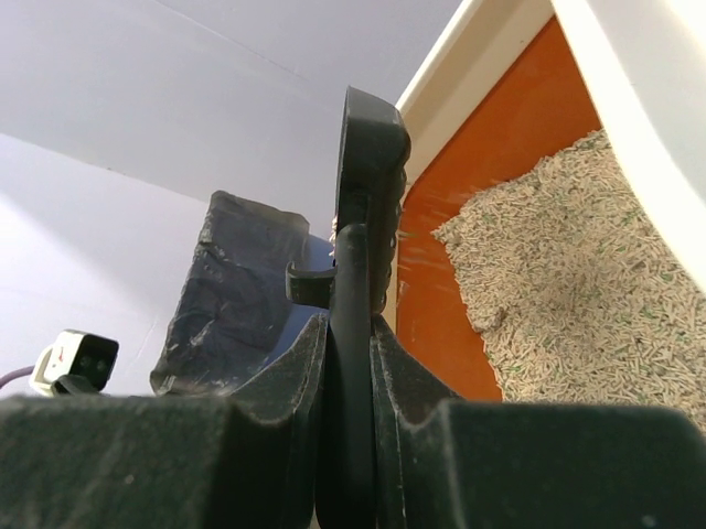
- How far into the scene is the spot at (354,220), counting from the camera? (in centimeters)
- About 16.6 cm.
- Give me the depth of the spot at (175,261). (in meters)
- About 0.876 m.
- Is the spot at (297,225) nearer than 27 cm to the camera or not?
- No.
